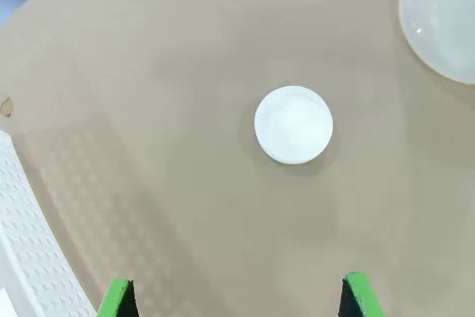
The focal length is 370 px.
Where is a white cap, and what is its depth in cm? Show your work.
Pixel: (293, 124)
Opposite edges: (254, 125), (332, 125)
Apparent span = 332 − 254 = 78 px
True span ≈ 5.4 cm
Depth = focal length × true span / apparent span = 370 × 5.4 / 78 = 25.6 cm
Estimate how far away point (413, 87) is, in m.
0.250
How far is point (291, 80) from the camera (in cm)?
25.9
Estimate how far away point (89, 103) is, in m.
0.273
